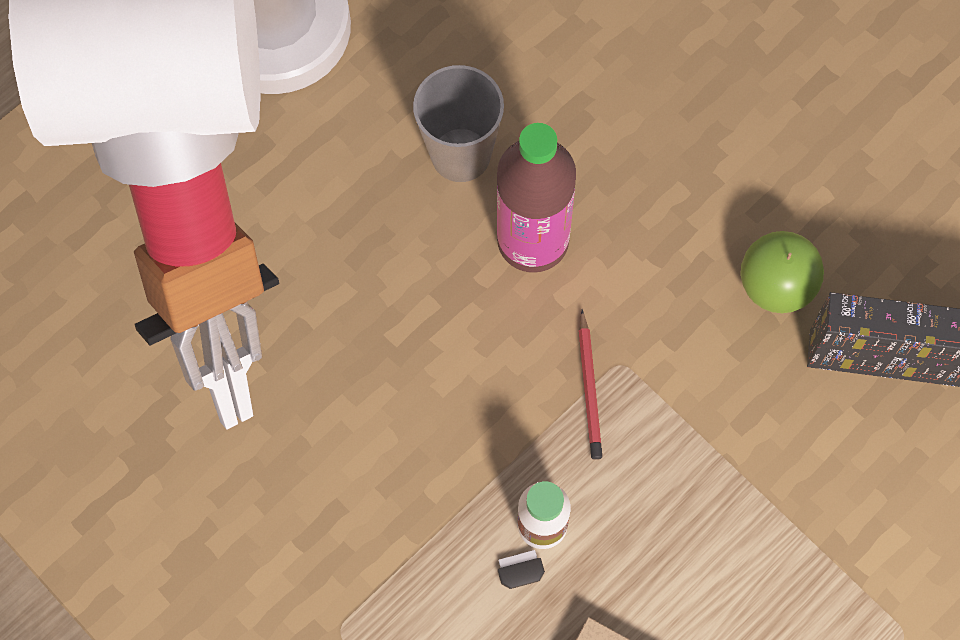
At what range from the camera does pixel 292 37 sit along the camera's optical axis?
1.557 metres

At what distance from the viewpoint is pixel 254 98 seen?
3.139 feet

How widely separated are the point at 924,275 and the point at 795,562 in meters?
0.292

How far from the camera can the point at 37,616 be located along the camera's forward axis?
2.371 metres

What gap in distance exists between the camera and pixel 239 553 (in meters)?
1.445

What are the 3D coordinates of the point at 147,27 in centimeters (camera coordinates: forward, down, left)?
(89.0, -15.3, 17.4)

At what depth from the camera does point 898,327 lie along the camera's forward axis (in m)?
1.404

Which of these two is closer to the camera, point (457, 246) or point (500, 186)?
point (500, 186)

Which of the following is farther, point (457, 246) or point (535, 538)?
point (457, 246)

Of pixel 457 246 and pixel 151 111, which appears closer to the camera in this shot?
pixel 151 111

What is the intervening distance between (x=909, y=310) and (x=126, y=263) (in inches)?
27.16

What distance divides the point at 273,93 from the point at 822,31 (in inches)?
20.53

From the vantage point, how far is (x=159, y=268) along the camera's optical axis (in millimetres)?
1016

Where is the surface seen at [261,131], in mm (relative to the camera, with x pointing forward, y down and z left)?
(1577, -175, 203)

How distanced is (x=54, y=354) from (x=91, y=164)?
0.610ft

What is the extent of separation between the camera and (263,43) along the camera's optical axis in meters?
1.557

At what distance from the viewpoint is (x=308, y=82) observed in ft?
5.192
